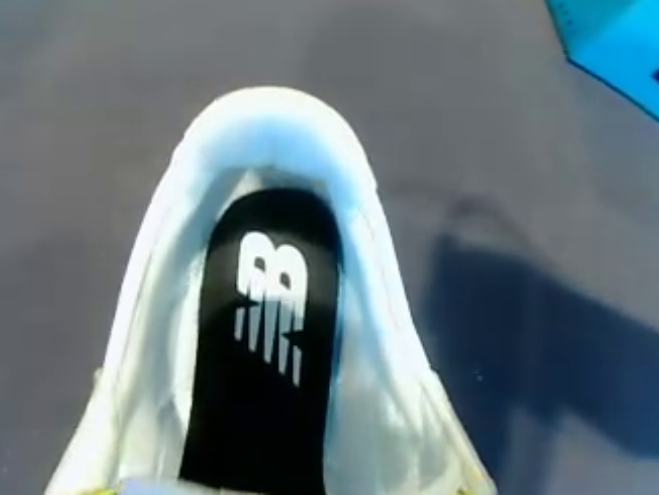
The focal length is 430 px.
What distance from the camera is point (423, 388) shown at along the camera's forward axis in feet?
0.384

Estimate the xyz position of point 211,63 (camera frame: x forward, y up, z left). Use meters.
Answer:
(0.238, 0.116, 0.067)

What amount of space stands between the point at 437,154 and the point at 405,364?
16.7 centimetres

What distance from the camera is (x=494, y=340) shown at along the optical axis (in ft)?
0.754

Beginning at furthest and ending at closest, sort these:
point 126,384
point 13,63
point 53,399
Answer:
point 13,63 → point 53,399 → point 126,384

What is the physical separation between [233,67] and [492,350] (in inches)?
8.82

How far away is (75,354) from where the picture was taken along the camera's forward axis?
0.585ft

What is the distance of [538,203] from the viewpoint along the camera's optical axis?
0.264 metres

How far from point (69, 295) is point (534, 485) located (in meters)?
0.292

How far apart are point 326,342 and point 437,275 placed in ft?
0.379

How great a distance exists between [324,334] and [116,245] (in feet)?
0.417

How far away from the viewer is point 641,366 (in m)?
0.258

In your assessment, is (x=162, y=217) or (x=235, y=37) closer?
(x=162, y=217)

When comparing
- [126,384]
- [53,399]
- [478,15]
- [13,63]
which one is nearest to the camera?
[126,384]

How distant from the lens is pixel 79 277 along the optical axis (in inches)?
7.44

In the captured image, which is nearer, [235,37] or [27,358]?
[27,358]

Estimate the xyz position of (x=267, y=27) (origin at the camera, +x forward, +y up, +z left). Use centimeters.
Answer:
(25.5, 14.9, 3.5)

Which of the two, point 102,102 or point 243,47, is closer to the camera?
point 102,102

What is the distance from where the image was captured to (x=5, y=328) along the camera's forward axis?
172 mm

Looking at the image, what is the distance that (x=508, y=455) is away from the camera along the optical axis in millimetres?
214

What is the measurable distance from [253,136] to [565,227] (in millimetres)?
240

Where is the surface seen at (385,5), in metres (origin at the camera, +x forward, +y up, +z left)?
(0.284, 0.186, -0.046)

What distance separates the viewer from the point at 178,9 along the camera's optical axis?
9.73 inches
